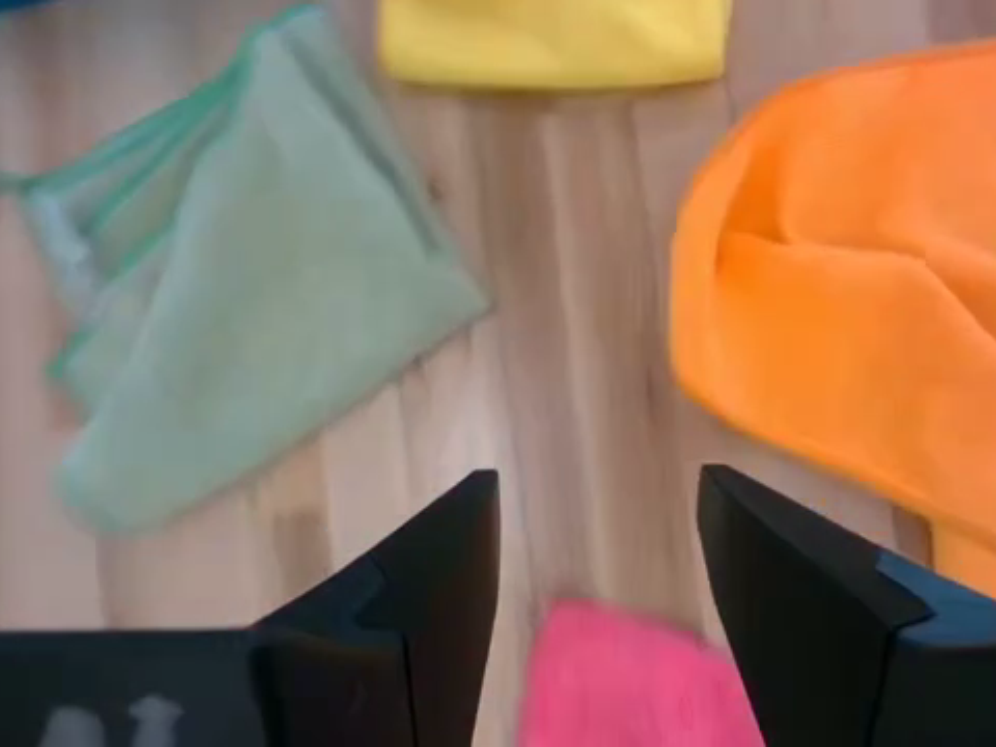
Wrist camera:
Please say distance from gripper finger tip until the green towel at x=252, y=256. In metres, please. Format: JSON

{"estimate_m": 0.297}

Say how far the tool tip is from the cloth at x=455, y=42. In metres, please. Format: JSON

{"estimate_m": 0.278}

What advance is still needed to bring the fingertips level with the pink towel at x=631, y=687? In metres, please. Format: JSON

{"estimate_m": 0.140}

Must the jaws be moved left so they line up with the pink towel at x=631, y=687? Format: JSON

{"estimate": false}

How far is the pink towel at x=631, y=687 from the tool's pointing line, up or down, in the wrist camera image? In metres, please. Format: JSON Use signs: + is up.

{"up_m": -0.178}

